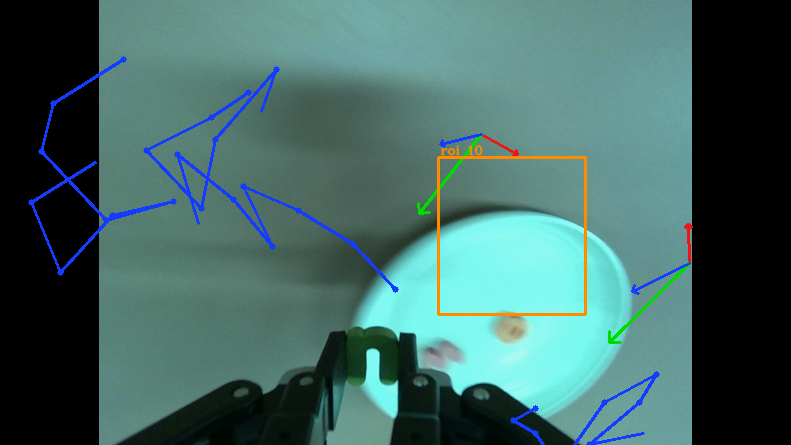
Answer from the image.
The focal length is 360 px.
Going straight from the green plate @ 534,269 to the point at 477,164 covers 3.6 inches.
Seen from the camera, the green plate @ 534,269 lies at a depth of 10.2 inches.
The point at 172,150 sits 8.1 inches from the camera.
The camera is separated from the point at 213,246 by 9.1 inches.
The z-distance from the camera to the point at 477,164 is 9.0 inches.
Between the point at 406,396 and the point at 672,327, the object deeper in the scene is the point at 672,327.
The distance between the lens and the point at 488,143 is 8.8 inches.
